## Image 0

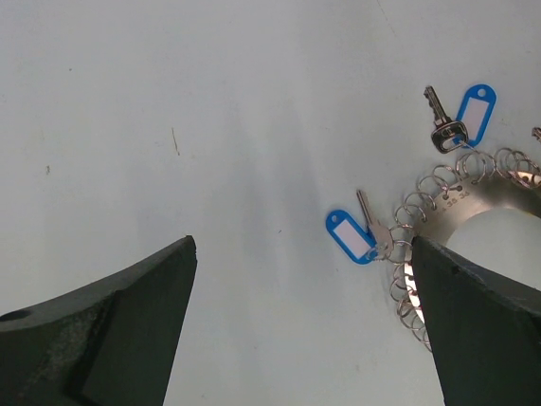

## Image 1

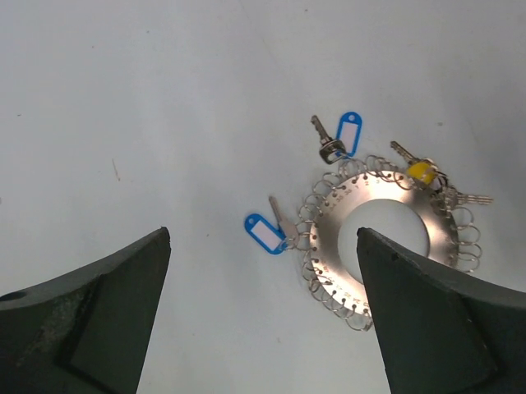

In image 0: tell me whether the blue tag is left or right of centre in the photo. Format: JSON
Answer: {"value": "right"}
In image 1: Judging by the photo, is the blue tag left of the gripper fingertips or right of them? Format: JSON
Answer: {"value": "right"}
